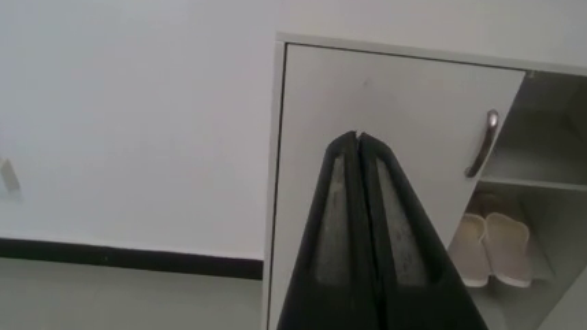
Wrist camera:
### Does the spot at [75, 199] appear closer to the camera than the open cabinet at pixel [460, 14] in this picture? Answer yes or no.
no

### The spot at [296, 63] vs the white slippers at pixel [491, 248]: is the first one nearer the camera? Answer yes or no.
yes

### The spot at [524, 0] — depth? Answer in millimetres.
approx. 552 millimetres

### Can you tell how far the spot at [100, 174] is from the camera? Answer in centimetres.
approx. 90.2 centimetres

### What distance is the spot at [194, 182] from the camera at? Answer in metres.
approx. 0.901 metres

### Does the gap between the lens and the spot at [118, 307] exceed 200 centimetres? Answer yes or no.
no

